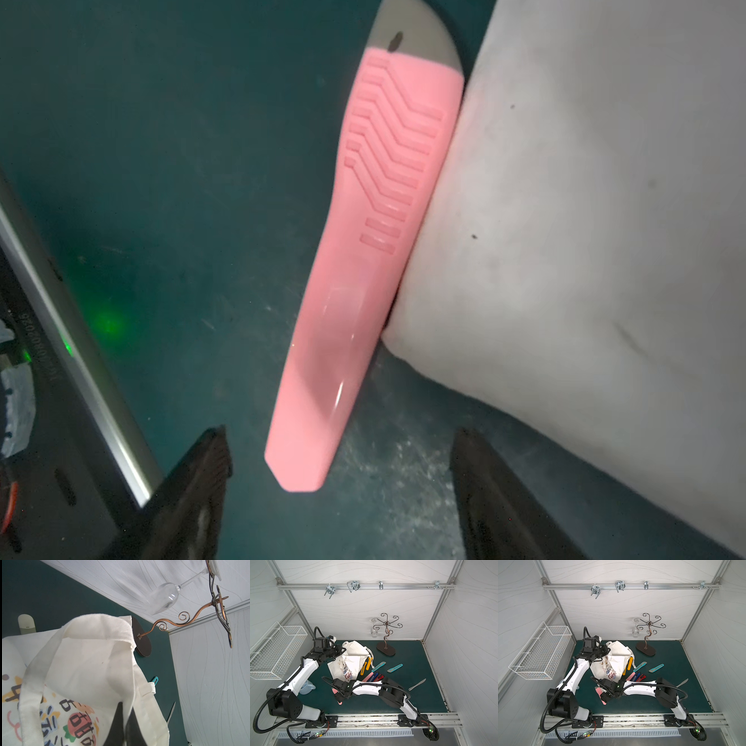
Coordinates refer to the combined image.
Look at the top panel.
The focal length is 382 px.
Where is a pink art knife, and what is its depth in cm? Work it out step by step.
Location: (365, 255)
Edges: (285, 489), (434, 12)
Apparent span = sqrt((434 - 285)**2 + (489 - 12)**2) = 500 px
True span ~ 15.2 cm
Distance from the camera = focal length * true span / apparent span = 382 * 15.2 / 500 = 11.6 cm
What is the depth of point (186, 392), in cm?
15.4
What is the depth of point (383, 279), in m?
0.119
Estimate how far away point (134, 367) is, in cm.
16.3
